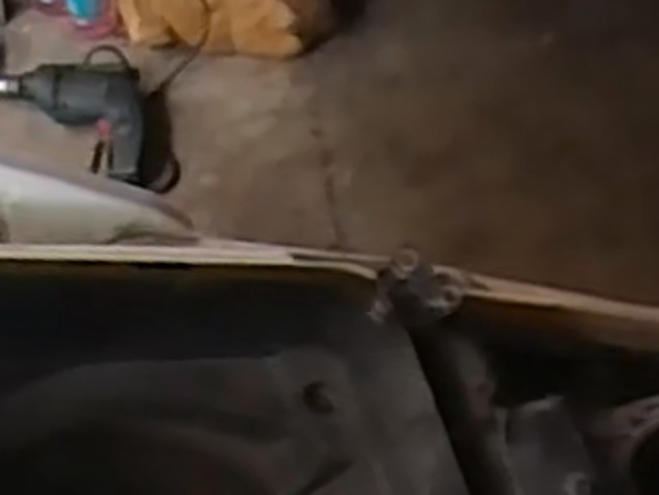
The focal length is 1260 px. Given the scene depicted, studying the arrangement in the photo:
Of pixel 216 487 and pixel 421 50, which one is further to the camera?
pixel 421 50

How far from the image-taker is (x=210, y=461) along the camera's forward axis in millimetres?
784

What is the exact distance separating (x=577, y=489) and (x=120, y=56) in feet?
4.266

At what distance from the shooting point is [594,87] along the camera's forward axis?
1.918 metres

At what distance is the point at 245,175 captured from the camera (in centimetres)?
175.4

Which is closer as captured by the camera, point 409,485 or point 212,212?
point 409,485

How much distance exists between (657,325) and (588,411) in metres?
0.106

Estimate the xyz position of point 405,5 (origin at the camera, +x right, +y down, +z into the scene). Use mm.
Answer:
(117, -378, 1996)

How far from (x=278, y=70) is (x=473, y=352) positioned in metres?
1.210

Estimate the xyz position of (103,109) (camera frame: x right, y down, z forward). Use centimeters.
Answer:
(-32.0, -19.5, 177.3)

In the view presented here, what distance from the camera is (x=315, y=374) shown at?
81.4 cm

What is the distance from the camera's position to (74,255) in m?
0.710

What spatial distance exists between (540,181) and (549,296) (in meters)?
1.033

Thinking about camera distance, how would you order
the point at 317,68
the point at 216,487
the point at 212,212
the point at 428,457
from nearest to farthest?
the point at 428,457 < the point at 216,487 < the point at 212,212 < the point at 317,68

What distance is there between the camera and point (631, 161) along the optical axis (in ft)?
6.080

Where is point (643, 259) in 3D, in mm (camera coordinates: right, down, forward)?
(423, 17, 1743)

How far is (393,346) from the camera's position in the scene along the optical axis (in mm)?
716

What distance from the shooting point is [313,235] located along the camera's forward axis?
1711 millimetres

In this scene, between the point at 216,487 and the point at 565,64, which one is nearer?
the point at 216,487

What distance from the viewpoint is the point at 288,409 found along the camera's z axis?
31.01 inches

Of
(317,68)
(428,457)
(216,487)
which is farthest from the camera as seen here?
(317,68)

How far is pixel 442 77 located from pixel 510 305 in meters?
1.169

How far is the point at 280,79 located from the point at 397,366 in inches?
48.10
